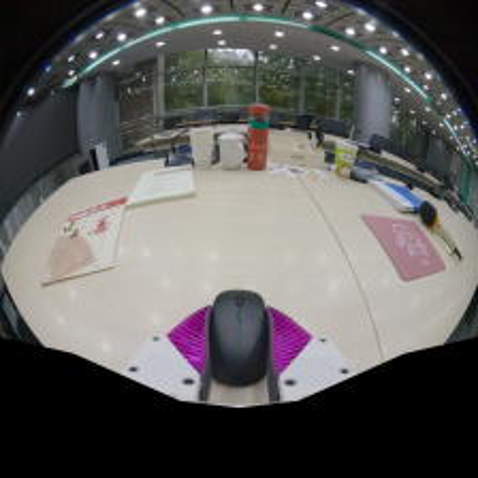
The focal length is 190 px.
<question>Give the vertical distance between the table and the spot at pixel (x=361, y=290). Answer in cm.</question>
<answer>approx. 0.0 cm</answer>
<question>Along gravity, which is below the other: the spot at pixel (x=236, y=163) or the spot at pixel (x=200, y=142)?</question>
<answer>the spot at pixel (x=236, y=163)</answer>
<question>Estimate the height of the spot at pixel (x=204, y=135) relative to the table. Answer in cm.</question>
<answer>approx. 11.9 cm</answer>
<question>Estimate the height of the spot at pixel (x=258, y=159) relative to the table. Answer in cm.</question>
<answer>approx. 3.7 cm</answer>
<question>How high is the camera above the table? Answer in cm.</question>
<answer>approx. 19.8 cm</answer>
